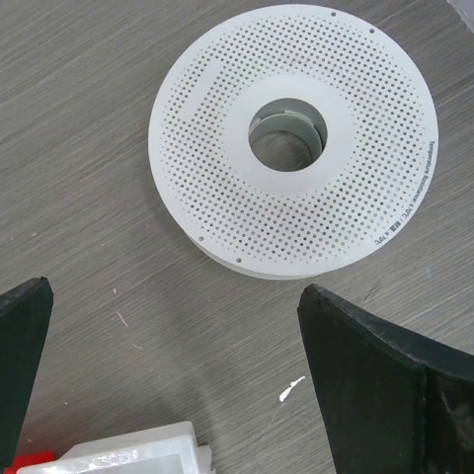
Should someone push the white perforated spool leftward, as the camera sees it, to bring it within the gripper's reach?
yes
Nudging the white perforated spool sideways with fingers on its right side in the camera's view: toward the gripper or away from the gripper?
toward the gripper
